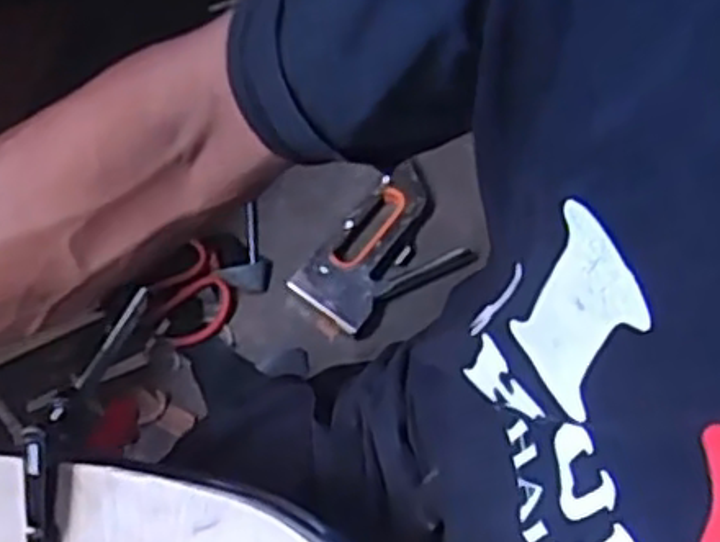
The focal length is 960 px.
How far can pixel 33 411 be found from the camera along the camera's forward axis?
0.844 m

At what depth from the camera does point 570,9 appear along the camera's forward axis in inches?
11.15

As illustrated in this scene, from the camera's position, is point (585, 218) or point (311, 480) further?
point (311, 480)

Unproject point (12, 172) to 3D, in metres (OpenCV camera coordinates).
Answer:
(-0.144, -0.041, 0.402)

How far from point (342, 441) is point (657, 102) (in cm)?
33.5

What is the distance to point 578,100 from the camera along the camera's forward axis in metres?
0.288

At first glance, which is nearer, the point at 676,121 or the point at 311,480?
the point at 676,121

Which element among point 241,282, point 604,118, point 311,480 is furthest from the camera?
point 241,282

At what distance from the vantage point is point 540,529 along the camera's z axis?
418mm

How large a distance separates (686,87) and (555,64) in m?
0.054

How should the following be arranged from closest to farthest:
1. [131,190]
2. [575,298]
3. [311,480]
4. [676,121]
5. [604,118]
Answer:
1. [676,121]
2. [604,118]
3. [575,298]
4. [131,190]
5. [311,480]

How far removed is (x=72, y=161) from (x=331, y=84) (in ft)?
0.395

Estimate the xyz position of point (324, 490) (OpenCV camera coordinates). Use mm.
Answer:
(-19, 121, 531)

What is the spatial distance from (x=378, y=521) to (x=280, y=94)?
0.253 metres

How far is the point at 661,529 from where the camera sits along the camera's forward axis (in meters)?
0.326

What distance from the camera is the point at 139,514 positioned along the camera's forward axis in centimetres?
47.7

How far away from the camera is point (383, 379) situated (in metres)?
0.561

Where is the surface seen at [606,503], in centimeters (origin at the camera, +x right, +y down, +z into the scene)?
(9.5, 9.0, 36.8)

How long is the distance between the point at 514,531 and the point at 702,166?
0.237 meters

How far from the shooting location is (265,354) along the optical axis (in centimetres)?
87.6

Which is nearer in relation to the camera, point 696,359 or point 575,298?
point 696,359

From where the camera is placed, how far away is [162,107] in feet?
1.307

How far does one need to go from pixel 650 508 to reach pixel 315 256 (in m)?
0.592
